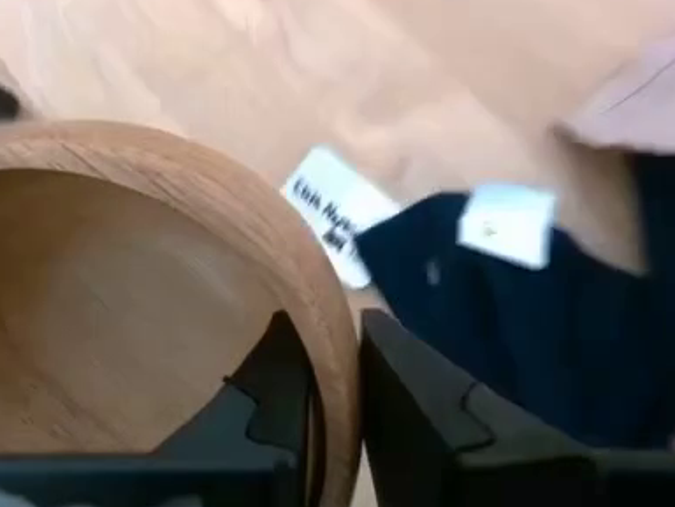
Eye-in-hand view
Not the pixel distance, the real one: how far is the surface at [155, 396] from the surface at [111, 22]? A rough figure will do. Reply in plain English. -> That's roughly 21 cm.
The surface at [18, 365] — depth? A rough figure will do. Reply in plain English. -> About 11 cm.
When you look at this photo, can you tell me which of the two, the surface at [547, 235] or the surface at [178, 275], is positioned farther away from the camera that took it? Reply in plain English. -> It would be the surface at [547, 235].
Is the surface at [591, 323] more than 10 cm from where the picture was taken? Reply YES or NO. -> YES
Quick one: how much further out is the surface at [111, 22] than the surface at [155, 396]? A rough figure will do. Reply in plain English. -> It's 14 cm farther away.
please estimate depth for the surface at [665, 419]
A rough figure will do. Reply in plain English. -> Close to 17 cm.
